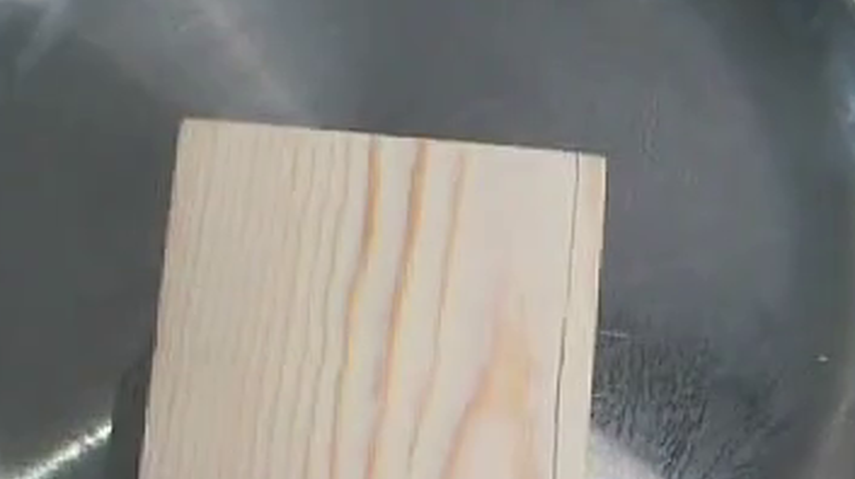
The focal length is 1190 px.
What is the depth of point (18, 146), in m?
0.301
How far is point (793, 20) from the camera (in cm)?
29.4
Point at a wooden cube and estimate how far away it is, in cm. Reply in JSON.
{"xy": [376, 342], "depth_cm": 21.3}
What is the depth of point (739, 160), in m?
0.295
